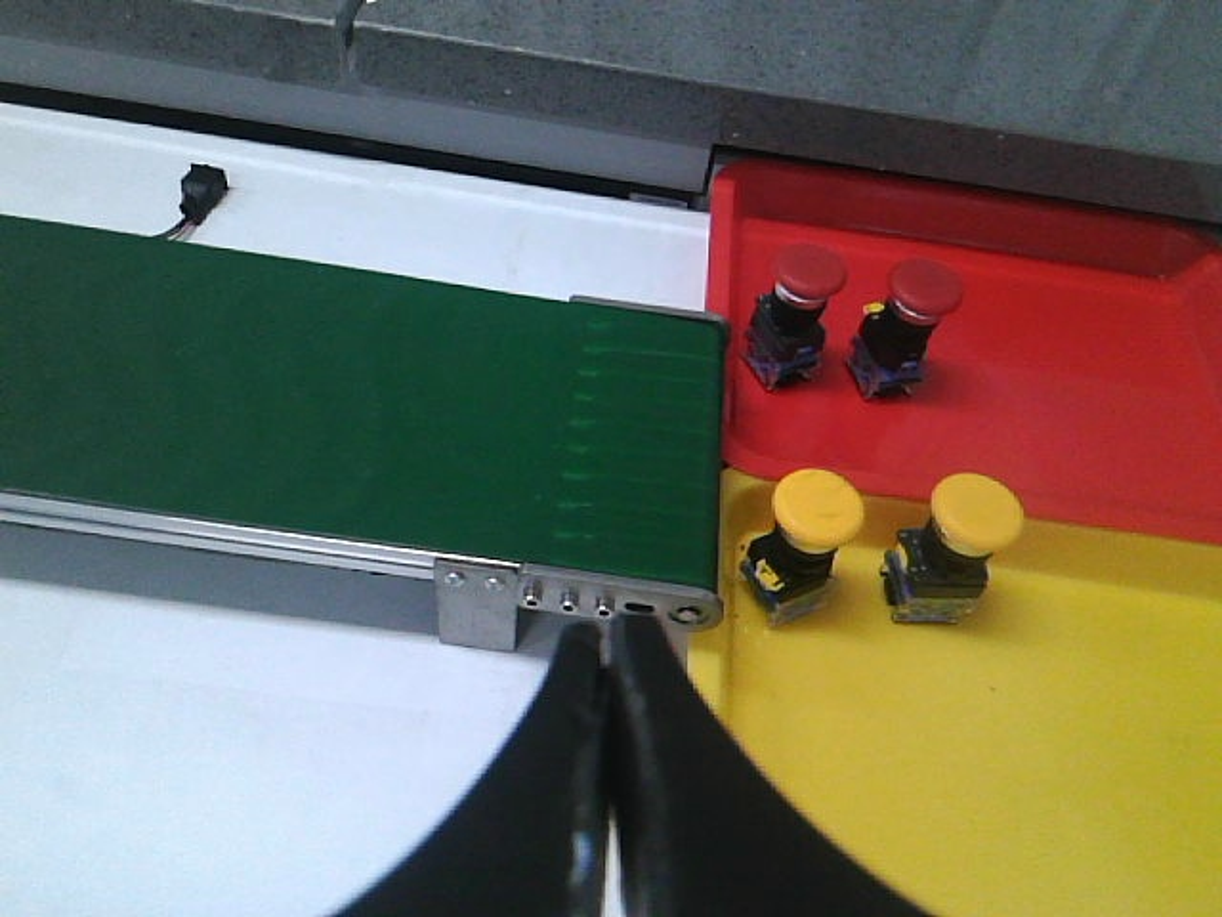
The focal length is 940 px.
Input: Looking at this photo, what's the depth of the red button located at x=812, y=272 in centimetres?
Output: 47.4
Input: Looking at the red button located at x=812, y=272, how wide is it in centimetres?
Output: 3.5
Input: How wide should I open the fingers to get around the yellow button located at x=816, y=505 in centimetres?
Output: 3.7
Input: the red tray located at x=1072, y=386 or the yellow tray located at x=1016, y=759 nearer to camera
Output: yellow tray
